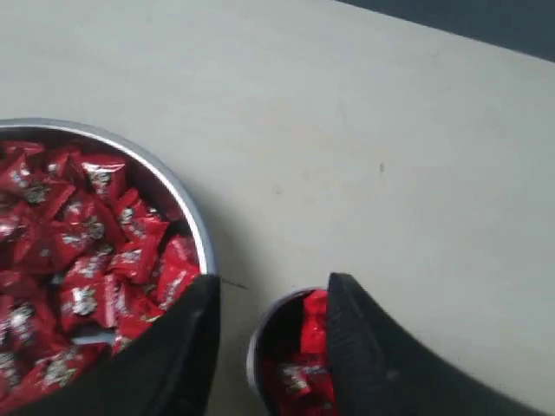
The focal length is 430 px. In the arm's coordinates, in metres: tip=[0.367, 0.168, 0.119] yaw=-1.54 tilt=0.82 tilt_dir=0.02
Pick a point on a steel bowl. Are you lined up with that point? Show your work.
Steel bowl: at (154, 181)
Spot straight below the gripper: (268, 337)
Offset right in the image ≈ -0.070 m
Offset up in the image ≈ 0.096 m
Image right, in the arm's axes = (cos(yaw), sin(yaw)) = (cos(-1.54), sin(-1.54)) = (0.031, -1.000)
Image up, in the arm's axes = (-sin(yaw), cos(yaw)) = (1.000, 0.031)
Move = offset right × image right + offset up × image up = -0.070 × (0.031, -1.000) + 0.096 × (1.000, 0.031) = (0.094, 0.073) m
Target = tip + move = (0.367, 0.168) + (0.094, 0.073) = (0.461, 0.241) m
Length of the move = √(0.094² + 0.073²) = 0.119 m
Lined up (within 0.02 m)? 0.119 ≥ 0.02, so no
